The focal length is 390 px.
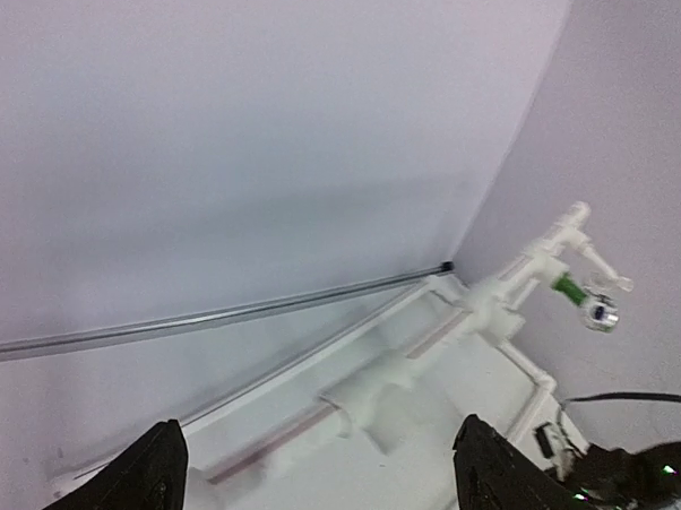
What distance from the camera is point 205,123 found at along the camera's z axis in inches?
18.85

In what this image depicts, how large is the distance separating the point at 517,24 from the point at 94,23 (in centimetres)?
69.6

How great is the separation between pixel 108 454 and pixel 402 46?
2.544 feet

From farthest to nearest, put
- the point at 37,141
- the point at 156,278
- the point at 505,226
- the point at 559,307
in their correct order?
the point at 505,226 > the point at 559,307 > the point at 156,278 > the point at 37,141

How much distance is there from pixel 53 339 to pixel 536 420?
3.241ft

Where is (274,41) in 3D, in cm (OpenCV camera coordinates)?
(-8.4, -27.8, 44.4)

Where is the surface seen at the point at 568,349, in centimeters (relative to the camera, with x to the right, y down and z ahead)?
(51.9, 21.6, 75.5)

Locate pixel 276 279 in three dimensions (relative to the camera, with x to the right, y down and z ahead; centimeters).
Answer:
(-12.8, 5.0, 76.6)

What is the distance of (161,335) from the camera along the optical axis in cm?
65.5

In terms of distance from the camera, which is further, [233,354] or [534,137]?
[534,137]

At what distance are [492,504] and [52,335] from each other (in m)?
0.766

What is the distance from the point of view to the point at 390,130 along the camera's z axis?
640 millimetres

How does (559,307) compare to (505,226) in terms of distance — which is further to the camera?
(505,226)

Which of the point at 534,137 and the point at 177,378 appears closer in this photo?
the point at 177,378

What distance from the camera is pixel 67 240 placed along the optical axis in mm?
478

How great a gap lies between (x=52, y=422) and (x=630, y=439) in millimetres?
1108

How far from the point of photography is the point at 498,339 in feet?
1.084

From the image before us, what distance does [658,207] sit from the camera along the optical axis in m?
0.553

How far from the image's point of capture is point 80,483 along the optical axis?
1.333 ft

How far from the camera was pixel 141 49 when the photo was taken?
0.368 m

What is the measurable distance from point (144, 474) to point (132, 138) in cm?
48.2

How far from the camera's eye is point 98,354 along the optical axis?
58.0 cm

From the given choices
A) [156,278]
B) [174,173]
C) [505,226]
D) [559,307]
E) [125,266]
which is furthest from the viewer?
[505,226]
